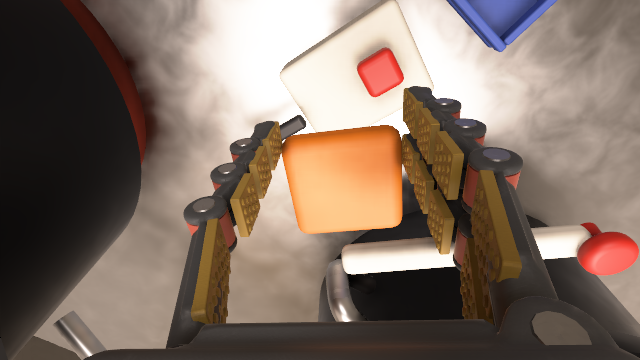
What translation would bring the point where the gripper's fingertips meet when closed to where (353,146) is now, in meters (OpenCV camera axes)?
(0.008, -0.001, 0.011)

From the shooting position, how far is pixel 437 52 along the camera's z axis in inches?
16.68

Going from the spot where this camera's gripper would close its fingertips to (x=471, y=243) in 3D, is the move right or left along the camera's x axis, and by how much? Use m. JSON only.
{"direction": "right", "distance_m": 0.038}

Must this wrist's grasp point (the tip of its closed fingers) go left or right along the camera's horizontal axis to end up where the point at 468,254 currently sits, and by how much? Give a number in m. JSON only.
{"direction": "right", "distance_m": 0.036}

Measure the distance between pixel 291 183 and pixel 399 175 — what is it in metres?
0.064

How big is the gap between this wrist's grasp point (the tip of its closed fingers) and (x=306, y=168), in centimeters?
2.9

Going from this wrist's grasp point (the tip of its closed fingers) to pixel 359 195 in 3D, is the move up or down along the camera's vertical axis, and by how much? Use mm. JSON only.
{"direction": "down", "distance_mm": 27}

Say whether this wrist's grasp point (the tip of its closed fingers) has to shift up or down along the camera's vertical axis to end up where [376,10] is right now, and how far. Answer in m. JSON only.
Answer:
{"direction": "up", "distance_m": 0.169}

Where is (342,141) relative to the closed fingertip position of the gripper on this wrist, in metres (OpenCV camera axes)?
(0.002, -0.003, 0.012)

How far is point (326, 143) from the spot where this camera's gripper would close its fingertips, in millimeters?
15

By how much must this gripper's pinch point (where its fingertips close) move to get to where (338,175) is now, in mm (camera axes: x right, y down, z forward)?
(0, 15, 20)

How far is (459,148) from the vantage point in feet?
0.349

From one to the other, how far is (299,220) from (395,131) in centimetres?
8.3

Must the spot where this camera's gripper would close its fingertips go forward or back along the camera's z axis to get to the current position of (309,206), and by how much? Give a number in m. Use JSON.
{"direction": "forward", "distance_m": 0.033}

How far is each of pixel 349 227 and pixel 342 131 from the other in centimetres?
6.4

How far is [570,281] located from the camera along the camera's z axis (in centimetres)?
41.8

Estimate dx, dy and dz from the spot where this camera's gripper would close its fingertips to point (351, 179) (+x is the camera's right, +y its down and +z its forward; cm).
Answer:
(0.7, 1.8, 2.1)

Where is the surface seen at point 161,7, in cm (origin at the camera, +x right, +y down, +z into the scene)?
(-20.2, -22.0, 41.2)

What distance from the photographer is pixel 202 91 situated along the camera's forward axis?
1.529ft

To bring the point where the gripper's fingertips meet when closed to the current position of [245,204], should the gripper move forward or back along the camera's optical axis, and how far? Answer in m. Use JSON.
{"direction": "back", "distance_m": 0.045}
